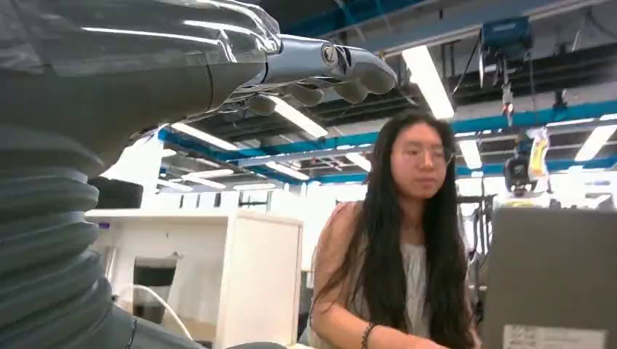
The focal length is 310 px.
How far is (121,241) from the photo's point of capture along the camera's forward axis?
3.404ft

